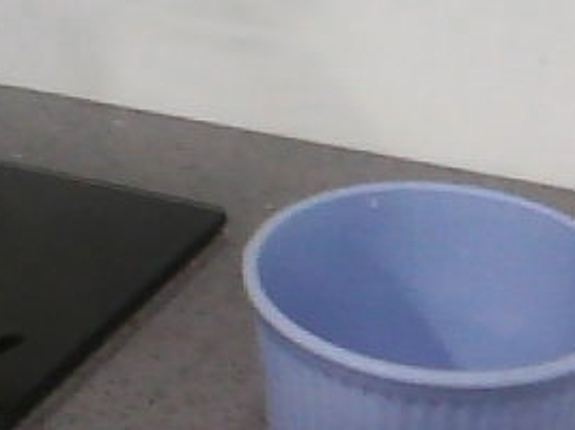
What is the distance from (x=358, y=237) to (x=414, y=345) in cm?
3.3

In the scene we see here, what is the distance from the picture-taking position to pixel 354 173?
514 millimetres

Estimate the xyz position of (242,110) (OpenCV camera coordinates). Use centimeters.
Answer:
(-2.4, -5.5, 56.0)

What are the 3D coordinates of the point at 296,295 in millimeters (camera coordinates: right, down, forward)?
(2, 18, 237)

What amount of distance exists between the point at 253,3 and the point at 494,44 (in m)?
0.124

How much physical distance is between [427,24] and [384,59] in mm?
29

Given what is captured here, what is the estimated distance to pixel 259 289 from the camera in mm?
210

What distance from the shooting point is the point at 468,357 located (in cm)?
25.9

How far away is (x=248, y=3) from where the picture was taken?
0.533 meters

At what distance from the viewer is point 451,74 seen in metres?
0.507

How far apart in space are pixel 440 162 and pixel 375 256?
0.280m

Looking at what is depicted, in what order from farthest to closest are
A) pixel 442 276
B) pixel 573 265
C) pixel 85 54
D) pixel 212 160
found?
1. pixel 85 54
2. pixel 212 160
3. pixel 442 276
4. pixel 573 265

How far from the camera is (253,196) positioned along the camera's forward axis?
1.600ft

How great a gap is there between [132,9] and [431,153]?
0.175 metres

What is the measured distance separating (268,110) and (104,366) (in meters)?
0.218

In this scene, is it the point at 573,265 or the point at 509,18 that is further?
the point at 509,18

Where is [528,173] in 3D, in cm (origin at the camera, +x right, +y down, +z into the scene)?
(11.9, -2.1, 51.1)

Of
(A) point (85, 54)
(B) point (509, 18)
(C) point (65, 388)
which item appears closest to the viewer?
(C) point (65, 388)

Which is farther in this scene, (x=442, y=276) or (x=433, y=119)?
(x=433, y=119)

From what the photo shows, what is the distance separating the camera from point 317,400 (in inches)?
7.84

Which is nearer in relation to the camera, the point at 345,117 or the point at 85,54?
the point at 345,117

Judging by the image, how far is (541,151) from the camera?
504 millimetres

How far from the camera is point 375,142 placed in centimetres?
53.7
